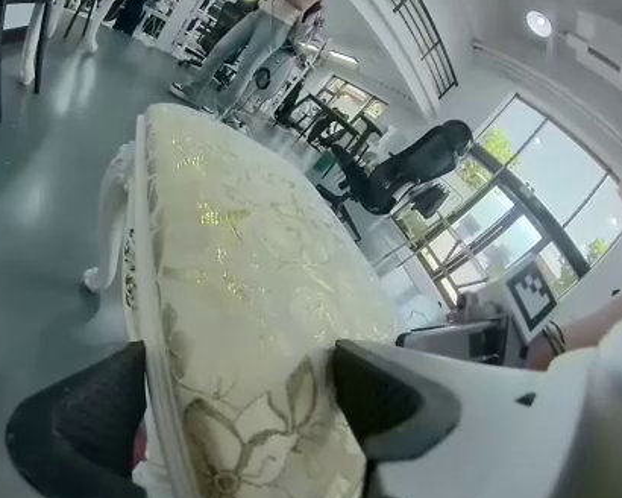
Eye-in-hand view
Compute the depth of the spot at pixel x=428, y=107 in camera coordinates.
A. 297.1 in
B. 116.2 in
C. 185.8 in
C.
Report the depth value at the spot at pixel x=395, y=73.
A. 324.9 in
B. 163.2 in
B.
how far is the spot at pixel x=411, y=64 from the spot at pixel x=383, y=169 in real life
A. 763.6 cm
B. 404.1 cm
B.
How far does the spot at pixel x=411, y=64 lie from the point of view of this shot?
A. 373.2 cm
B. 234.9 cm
A.
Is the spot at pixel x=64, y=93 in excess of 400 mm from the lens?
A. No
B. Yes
B.
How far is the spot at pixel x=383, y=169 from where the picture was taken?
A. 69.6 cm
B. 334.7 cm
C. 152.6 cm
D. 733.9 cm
C.
